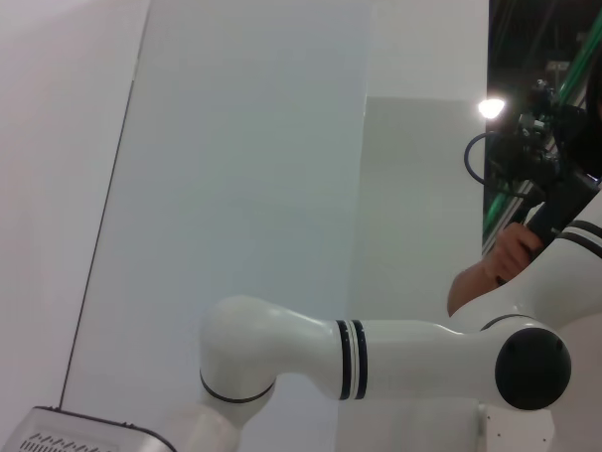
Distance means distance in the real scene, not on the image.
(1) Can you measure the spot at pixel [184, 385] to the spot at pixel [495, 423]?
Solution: approx. 1.18 meters
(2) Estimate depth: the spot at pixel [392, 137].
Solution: approx. 2.02 meters
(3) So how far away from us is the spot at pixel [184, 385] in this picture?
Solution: approx. 0.88 meters
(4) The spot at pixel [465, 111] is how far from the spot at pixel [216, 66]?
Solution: approx. 1.24 meters
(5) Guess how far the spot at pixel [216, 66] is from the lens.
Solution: approx. 1.03 meters
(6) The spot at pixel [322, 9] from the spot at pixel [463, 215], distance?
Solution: approx. 1.05 meters
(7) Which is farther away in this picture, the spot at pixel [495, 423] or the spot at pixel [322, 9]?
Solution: the spot at pixel [495, 423]
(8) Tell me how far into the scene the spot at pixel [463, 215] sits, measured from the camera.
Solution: approx. 1.94 meters
